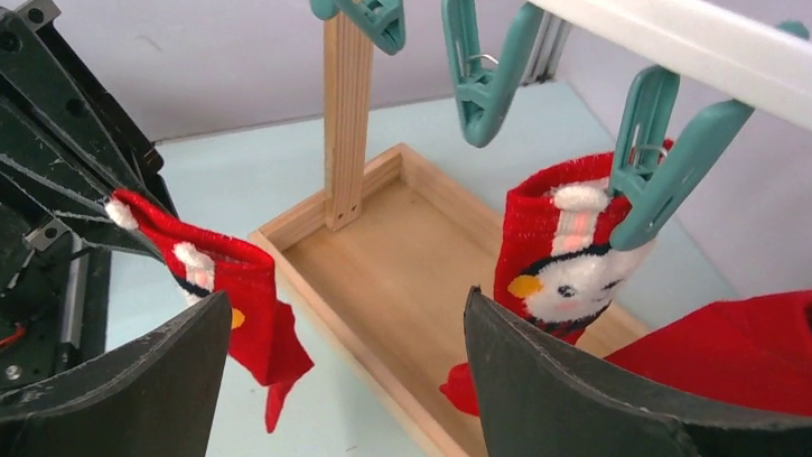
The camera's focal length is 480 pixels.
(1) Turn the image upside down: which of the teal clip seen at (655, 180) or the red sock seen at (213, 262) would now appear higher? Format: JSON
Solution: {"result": "the red sock"}
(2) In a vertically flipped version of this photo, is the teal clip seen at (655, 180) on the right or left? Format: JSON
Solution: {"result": "right"}
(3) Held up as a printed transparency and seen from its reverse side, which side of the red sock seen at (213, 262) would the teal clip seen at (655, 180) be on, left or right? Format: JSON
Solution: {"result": "left"}
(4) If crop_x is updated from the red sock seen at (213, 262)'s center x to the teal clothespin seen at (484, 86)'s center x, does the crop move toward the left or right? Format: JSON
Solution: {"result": "right"}
